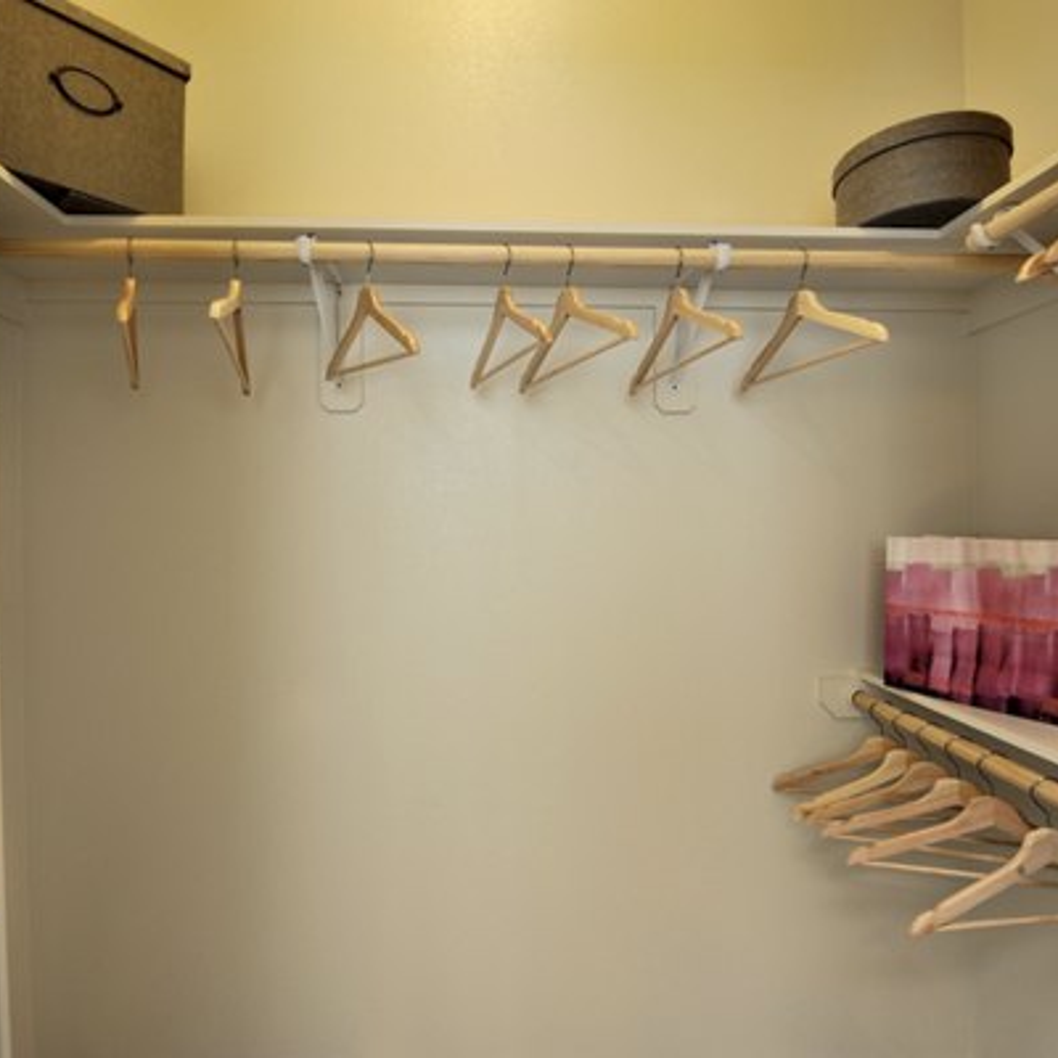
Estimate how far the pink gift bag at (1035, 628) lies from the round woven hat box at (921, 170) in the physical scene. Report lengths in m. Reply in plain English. Straight-line distance, the round woven hat box at (921, 170) to the pink gift bag at (1035, 628): 0.76 metres.
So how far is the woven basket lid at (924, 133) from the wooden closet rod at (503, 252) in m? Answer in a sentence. Measured point to point, the woven basket lid at (924, 133) and the wooden closet rod at (503, 252) are 0.71 metres apart.
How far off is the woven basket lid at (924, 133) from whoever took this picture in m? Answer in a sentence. In this image, the depth of the woven basket lid at (924, 133) is roughly 1.38 metres.
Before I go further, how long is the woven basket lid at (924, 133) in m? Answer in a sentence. Judging from the image, the woven basket lid at (924, 133) is about 0.28 metres long.
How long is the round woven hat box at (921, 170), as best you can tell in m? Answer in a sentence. The object referred to as the round woven hat box at (921, 170) is roughly 0.30 metres long.
